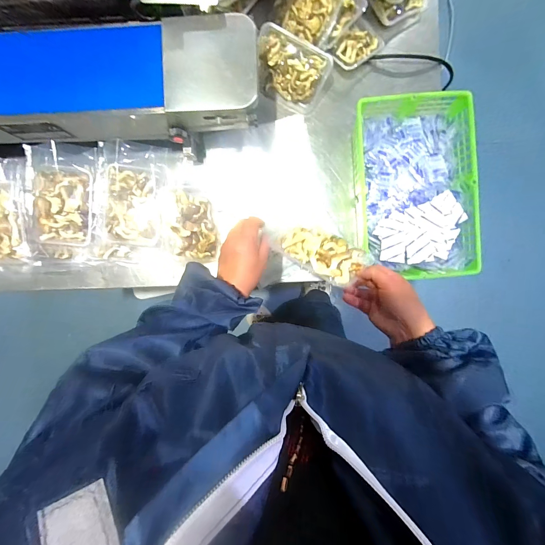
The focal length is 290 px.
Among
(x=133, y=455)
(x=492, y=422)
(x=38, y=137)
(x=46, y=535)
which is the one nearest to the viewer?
(x=46, y=535)

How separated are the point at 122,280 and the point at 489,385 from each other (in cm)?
68.6

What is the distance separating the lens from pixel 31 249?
0.587m

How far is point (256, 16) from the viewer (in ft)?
2.170

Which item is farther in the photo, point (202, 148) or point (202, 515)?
point (202, 148)

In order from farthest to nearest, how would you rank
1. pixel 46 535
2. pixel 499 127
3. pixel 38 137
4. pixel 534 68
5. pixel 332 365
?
pixel 499 127, pixel 534 68, pixel 38 137, pixel 332 365, pixel 46 535

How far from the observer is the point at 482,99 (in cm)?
176.9

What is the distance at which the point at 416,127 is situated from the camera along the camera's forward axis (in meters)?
0.588

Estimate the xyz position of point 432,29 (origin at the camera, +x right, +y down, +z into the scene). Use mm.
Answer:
(369, -558, 668)

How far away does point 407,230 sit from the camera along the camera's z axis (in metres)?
0.564

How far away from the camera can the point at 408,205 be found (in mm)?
576

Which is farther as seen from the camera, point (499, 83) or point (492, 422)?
point (499, 83)

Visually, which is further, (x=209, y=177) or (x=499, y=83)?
(x=499, y=83)

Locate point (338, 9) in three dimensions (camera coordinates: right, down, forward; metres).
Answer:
(0.129, -0.512, 0.566)

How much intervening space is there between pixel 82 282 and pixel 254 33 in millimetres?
617

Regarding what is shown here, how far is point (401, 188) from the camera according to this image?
599 mm

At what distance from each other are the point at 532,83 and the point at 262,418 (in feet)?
7.465

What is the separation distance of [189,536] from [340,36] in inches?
31.18

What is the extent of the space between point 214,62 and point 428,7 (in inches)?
20.70

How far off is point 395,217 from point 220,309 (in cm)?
39.3

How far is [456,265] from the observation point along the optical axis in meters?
0.560

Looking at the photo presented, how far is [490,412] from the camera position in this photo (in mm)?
335

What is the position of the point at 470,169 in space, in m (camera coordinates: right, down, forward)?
(0.375, -0.195, 0.549)
